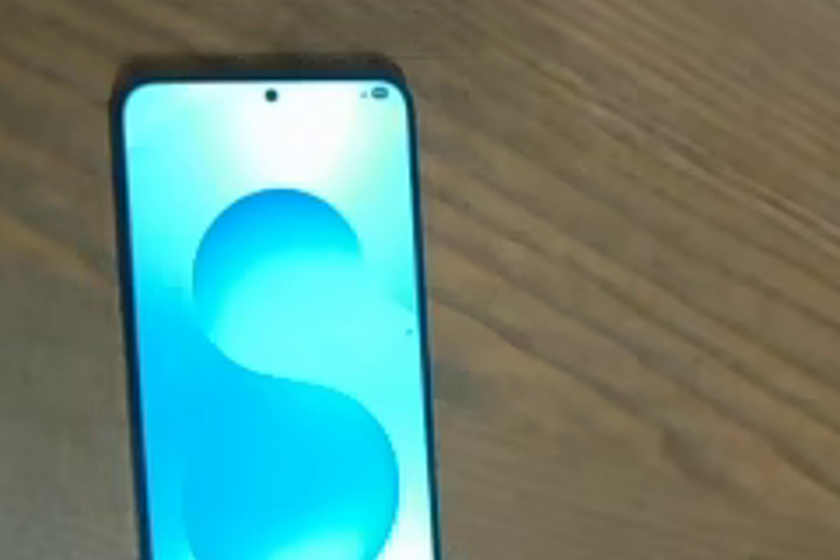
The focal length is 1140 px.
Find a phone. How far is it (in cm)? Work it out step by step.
Location: (267, 169)
Edge pixels: (134, 406), (428, 389)
Size in pixels = √((428 - 134)² + (406 - 389)²) = 294 px
True size ≈ 7.3 cm
Distance = focal length · true size / size in pixels = 1140 · 7.3 / 294 = 28.3 cm
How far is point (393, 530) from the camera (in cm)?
28.7
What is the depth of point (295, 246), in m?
0.276
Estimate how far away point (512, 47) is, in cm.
31.3
